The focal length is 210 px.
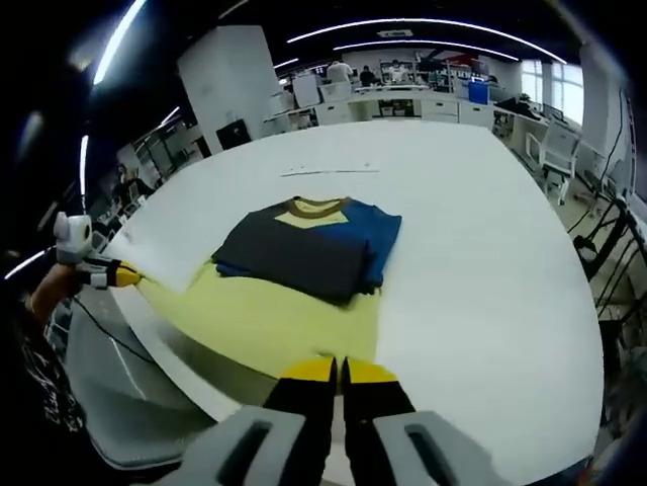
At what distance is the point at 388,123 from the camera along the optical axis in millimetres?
832

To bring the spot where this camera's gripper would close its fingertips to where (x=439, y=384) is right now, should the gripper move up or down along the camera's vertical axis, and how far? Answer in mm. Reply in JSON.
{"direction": "down", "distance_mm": 72}

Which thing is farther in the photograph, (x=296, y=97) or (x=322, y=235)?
(x=296, y=97)

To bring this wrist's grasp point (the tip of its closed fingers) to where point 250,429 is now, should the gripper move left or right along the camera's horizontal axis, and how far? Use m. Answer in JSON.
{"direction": "left", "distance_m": 0.038}

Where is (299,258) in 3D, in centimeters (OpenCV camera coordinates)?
(-5.3, 0.0, 31.9)

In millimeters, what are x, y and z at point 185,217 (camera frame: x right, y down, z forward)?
(-516, -144, 595)

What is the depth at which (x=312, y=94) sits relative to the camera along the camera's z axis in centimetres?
188.7

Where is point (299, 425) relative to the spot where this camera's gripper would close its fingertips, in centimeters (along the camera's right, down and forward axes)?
(-2.3, -0.2, -7.5)

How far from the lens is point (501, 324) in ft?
0.62

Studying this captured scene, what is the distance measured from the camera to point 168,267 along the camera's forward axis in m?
0.41

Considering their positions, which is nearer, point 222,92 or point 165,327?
point 165,327

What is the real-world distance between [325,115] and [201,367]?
2.50m

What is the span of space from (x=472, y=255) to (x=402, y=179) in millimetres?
252

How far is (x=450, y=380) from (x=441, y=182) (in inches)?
15.56

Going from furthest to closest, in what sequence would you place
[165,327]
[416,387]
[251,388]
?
[165,327] > [251,388] > [416,387]

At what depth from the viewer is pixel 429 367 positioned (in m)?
0.19

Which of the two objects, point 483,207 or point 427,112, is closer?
point 483,207

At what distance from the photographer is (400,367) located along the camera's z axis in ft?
0.64

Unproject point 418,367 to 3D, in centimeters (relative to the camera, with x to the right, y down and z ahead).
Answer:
(8.7, 11.3, 19.1)

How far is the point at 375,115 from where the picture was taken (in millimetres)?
3741

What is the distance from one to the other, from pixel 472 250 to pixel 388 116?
466.7 centimetres

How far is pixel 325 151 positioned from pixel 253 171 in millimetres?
275

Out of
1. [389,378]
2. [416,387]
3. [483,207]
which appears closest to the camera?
[389,378]

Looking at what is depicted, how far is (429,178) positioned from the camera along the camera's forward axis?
1.406 feet

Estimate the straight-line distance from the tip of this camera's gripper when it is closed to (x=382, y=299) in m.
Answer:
0.14

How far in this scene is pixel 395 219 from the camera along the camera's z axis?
0.34 metres

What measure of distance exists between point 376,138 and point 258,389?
805 millimetres
